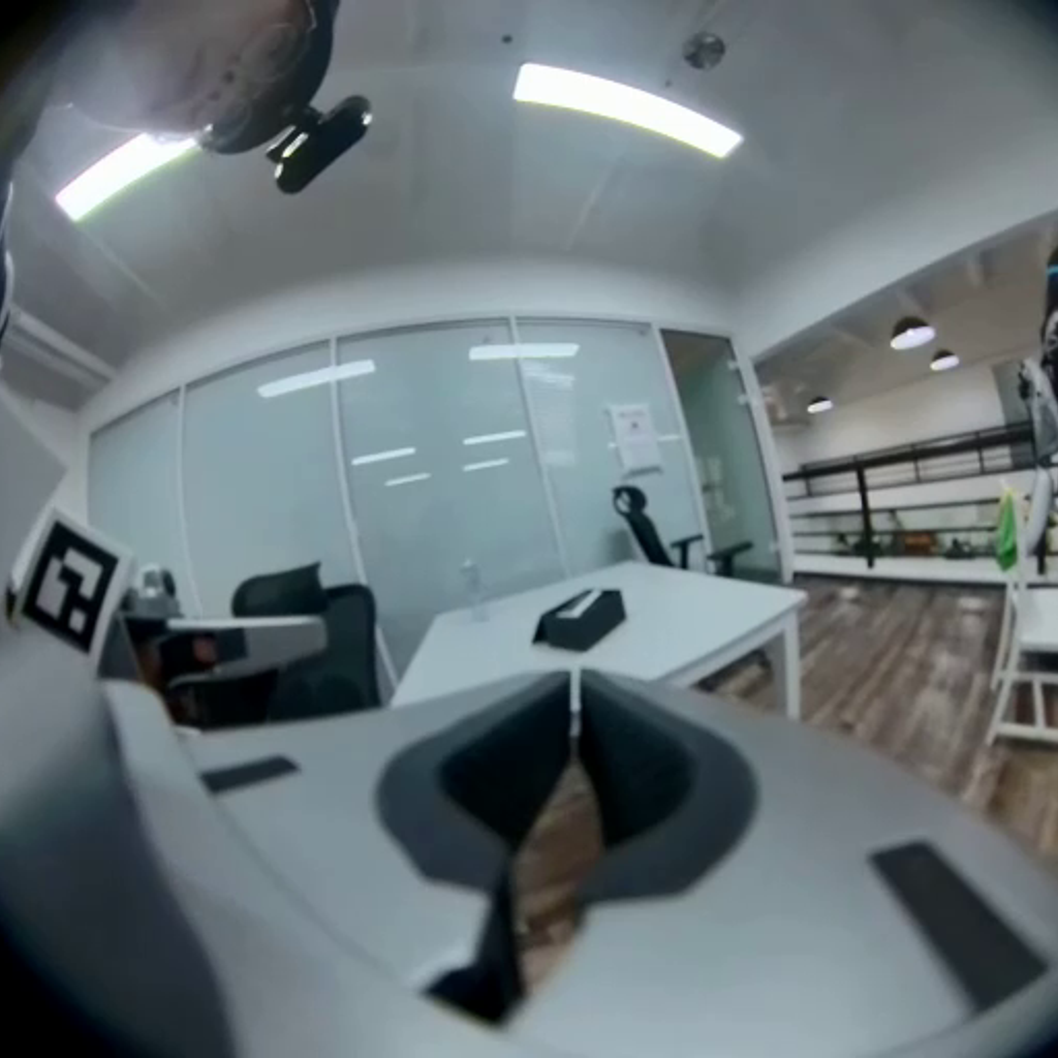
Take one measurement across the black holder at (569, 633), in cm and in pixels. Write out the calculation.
Real span ≈ 22.6 cm
Edge pixels: (547, 643), (621, 598)
Span in the image = √((621 − 547)² + (643 − 598)²) = 87 px
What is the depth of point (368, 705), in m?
0.773
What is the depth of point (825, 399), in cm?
313.2
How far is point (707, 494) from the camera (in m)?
2.390
